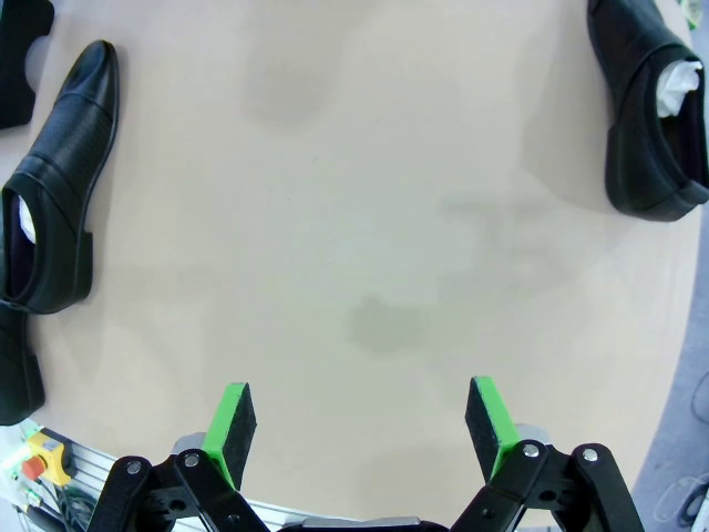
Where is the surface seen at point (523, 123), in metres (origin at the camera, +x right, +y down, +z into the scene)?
(0.142, -0.125, 0.301)

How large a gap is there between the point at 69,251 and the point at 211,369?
0.570 ft

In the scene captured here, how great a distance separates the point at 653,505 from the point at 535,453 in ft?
6.42

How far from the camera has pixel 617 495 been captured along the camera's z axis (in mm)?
66

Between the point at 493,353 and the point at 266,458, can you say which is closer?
the point at 493,353

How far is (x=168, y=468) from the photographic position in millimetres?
87

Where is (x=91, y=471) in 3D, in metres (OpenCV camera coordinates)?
(-0.464, 0.351, 0.545)

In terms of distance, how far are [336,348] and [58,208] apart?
27.5 centimetres

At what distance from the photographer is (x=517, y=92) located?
299 mm

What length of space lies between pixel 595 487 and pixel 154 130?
0.40 meters

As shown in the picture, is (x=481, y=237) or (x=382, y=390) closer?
(x=481, y=237)

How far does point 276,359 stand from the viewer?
343mm

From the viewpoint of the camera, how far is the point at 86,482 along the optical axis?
55.0cm

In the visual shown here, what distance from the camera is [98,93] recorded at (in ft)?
0.98

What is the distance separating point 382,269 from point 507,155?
0.462 ft

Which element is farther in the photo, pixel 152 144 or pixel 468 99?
pixel 152 144

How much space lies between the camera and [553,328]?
317mm

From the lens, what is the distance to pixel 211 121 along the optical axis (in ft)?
1.07

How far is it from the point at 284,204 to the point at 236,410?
0.24 m

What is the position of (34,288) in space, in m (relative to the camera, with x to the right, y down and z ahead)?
(-0.275, 0.013, 0.271)

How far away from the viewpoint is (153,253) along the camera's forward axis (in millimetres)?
344
